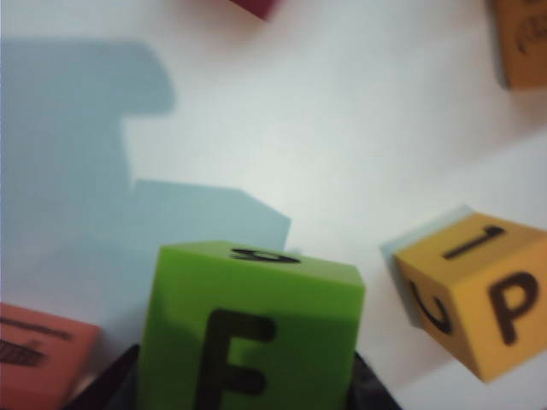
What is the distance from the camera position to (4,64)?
15.6cm

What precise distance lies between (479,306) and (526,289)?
2.2 cm

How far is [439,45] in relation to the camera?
7.38 inches

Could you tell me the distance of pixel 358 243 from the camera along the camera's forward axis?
7.74 inches

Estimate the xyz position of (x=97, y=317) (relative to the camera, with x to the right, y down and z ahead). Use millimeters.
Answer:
(-84, 51, 179)

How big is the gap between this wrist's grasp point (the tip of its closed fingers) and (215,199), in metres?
0.097

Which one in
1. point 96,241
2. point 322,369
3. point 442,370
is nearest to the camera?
point 322,369

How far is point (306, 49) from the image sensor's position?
6.94 inches

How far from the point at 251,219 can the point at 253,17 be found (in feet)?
0.295

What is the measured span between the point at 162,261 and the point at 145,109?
0.099m

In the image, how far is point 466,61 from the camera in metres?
0.191

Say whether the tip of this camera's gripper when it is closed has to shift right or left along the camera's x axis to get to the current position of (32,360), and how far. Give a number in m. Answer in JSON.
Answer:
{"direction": "left", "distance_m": 0.082}

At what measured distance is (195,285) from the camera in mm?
90

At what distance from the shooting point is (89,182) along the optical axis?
16.9 cm

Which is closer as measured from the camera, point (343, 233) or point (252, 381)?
point (252, 381)

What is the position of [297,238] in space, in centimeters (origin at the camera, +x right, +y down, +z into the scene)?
(0.8, 1.6, 19.0)

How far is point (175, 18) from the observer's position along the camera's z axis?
0.540 ft

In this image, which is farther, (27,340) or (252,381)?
(27,340)

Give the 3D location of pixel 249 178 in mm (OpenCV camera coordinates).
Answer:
(-15, -13, 181)

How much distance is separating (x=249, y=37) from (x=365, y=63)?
5.5 centimetres

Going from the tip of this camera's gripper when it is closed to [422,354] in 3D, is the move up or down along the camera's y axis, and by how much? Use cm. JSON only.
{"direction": "down", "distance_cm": 4.4}

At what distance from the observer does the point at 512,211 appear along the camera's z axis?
0.210m

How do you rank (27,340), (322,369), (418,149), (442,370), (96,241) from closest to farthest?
(322,369), (27,340), (96,241), (418,149), (442,370)

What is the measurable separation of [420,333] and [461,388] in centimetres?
4.6

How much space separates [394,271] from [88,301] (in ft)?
0.490

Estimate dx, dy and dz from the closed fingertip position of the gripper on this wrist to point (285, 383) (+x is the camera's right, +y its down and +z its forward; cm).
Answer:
(1.0, 0.3, -0.6)
